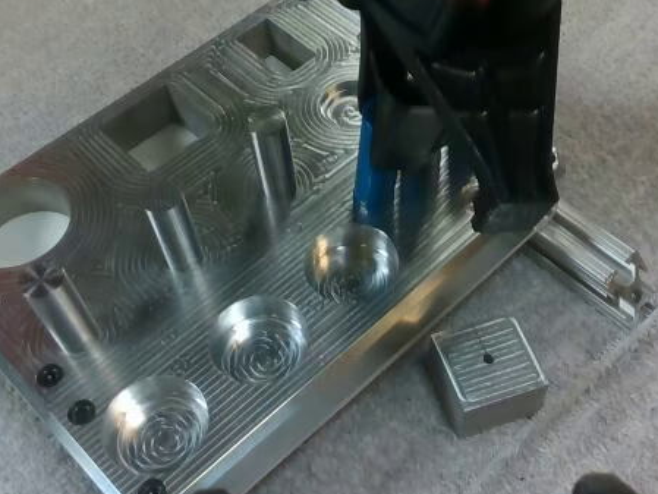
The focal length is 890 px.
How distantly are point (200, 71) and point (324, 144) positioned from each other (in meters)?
0.081

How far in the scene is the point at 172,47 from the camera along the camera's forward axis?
21.63 inches

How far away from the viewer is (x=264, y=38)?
47.4 cm

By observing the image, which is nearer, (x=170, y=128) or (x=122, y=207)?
(x=122, y=207)

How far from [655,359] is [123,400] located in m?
0.237

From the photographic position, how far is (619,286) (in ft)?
1.352

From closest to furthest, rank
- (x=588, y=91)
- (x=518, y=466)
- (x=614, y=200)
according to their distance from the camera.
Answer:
(x=518, y=466)
(x=614, y=200)
(x=588, y=91)

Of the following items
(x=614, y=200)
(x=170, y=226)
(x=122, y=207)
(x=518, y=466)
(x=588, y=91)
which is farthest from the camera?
(x=588, y=91)

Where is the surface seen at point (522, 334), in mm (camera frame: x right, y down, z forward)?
(85, 38, 386)

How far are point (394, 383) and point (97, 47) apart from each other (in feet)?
0.948

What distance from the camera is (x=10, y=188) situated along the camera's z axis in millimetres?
422

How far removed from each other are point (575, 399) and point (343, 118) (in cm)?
17.0

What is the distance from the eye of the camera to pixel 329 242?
0.389m

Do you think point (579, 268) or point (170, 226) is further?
point (579, 268)

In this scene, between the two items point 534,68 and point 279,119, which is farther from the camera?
point 279,119

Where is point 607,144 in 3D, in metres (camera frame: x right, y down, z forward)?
(0.151, -0.056, 0.481)

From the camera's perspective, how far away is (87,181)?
417mm

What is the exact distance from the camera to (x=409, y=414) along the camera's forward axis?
40.0cm

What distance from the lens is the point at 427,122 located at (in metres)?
0.306

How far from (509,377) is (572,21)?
0.852 ft

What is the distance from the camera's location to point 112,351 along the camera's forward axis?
1.199ft

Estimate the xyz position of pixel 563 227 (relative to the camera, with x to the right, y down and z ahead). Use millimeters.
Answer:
(114, -9, 429)

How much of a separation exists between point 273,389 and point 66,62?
0.951ft
